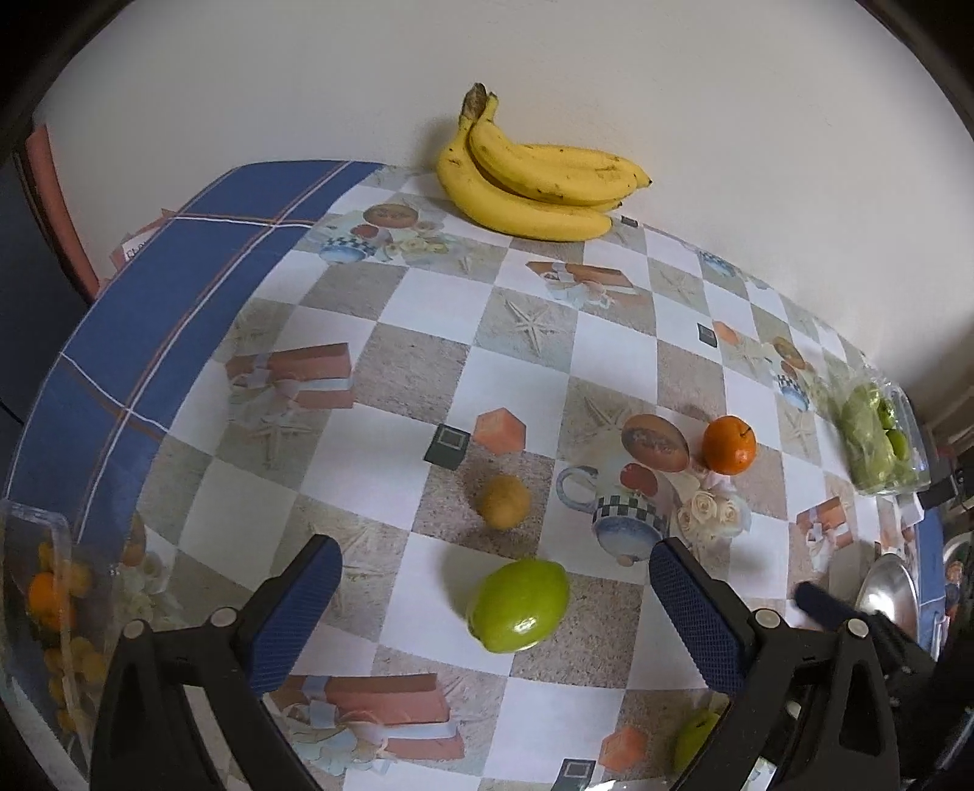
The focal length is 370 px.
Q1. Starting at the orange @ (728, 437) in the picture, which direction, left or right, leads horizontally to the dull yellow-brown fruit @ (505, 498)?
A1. left

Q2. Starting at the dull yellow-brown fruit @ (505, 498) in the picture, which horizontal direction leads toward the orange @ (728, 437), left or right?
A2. right

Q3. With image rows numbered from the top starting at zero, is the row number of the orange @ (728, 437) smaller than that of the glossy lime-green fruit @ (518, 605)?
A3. yes

